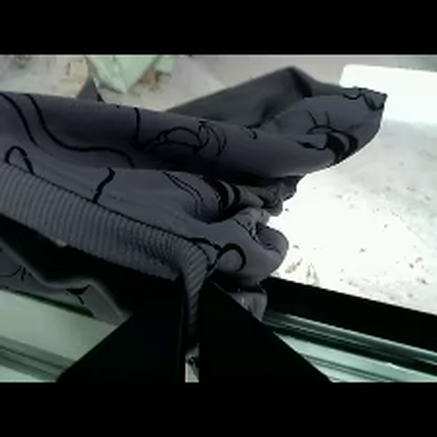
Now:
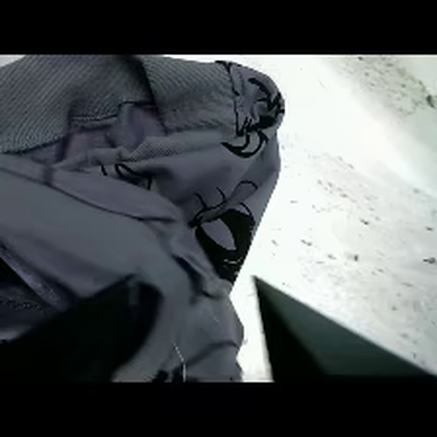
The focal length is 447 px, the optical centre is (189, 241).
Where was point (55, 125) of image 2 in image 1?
[258, 118]
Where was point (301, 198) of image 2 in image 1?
[407, 167]
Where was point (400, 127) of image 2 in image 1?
out of view
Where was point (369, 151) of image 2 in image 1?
out of view
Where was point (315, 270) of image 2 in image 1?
[415, 213]
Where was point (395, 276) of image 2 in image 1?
out of view
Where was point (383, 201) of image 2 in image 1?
out of view
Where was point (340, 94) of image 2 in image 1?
out of view
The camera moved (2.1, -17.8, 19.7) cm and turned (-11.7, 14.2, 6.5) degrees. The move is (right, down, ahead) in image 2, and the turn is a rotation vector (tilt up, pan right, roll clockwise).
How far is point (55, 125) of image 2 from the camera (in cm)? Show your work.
Match in image 1: (258, 118)
Lens distortion: small
Corrected for the turn = (258, 118) rotated by (11.7, -14.2, -6.5) degrees = (126, 12)
Disparity in y = 12 − 125 = -113 px
Pixels from centre = 12 − 241 = -229 px
Depth = (focal length × move down − pixels from centre × move ahead) ÷ disparity = (447 × (-17.8) − (-229) × 19.7) ÷ (-113) = (-7956.6 − (-4511.3)) ÷ (-113) = -3445.3 ÷ (-113) = 30.5 cm
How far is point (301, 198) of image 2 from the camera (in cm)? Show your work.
Match in image 1: (407, 167)
Lens distortion: small
Corrected for the turn = (407, 167) rotated by (11.7, -14.2, -6.5) degrees = (277, 61)
Disparity in y = 61 − 198 = -137 px
Pixels from centre = 61 − 241 = -180 px
Depth = (focal length × move down − pixels from centre × move ahead) ÷ disparity = (447 × (-17.8) − (-180) × 19.7) ÷ (-137) = (-7956.6 − (-3546)) ÷ (-137) = -4410.6 ÷ (-137) = 32.2 cm
